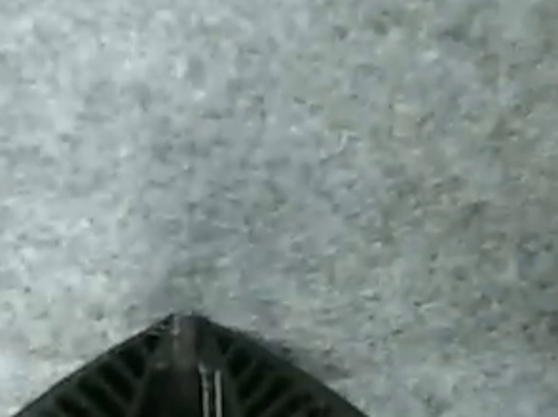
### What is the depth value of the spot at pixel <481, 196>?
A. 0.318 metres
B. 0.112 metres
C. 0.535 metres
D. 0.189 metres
B

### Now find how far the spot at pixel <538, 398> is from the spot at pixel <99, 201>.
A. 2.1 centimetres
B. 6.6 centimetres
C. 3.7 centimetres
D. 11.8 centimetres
B

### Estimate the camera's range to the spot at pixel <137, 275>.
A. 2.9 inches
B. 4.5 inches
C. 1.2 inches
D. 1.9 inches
B

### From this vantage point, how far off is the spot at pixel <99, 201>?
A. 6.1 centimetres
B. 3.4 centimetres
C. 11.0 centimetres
C

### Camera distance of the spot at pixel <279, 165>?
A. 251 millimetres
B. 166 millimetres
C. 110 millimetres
C

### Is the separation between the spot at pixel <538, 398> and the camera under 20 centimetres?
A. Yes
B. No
A

